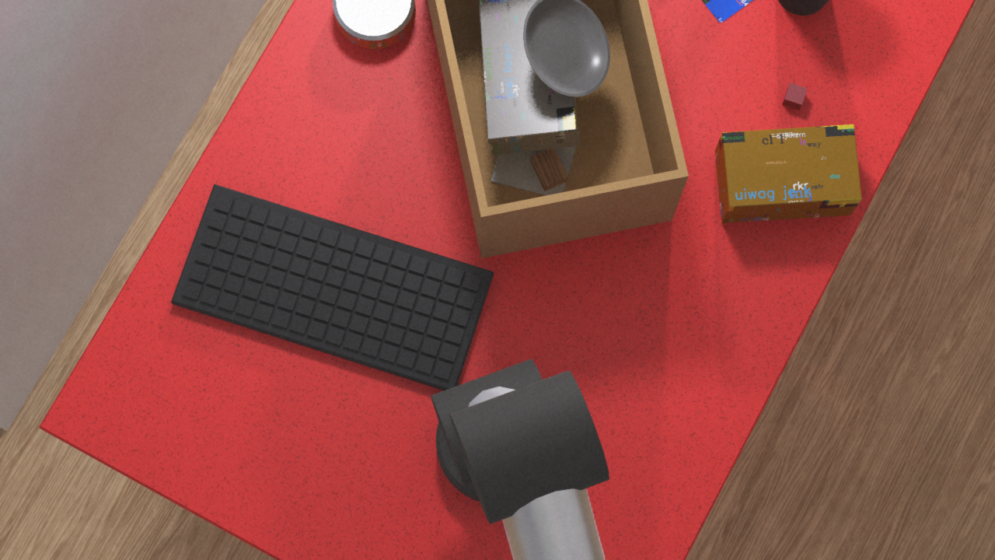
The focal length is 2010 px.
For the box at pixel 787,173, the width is 0.09 m.
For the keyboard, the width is 0.13 m.
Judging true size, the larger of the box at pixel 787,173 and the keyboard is the keyboard.
